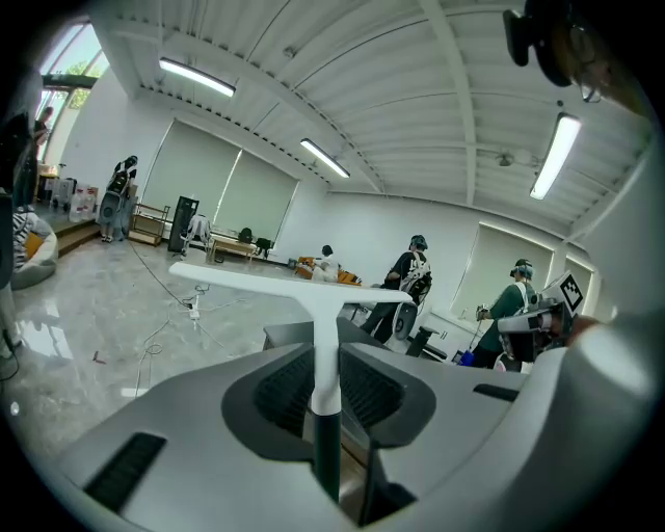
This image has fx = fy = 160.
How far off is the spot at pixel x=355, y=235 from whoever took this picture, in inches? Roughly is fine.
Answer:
161 in
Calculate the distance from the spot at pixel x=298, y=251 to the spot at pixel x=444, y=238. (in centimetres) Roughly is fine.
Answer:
416 cm
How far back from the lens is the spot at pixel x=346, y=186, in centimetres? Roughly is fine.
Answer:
451 cm
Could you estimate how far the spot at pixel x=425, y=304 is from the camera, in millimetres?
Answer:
2698 mm
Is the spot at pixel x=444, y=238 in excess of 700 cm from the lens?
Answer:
Nope
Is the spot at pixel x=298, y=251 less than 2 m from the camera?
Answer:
Nope
